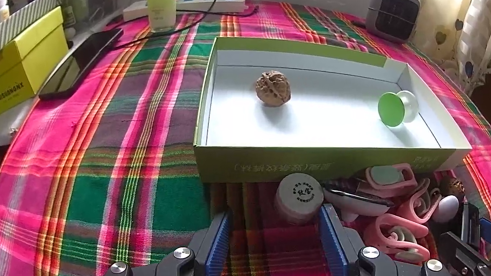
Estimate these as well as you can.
[request] Is the walnut at (273, 87) under 3 inches wide? True or false?
[reply] true
[request] what move in the camera's directions, left/right, up/down and forward/back, gets the shallow green-sided box at (322, 162) to where the walnut at (273, 87) is? Give it in inches.
[reply] left by 1.2 inches; up by 2.3 inches; forward by 1.6 inches
[request] Would a person carrying the green spool at (396, 109) over to the shallow green-sided box at (322, 162) have to move it toward the right or the left side of the photo?
[reply] left
[request] In the image, does the shallow green-sided box at (322, 162) appear up or down from the green spool at (396, 109)?
[reply] down
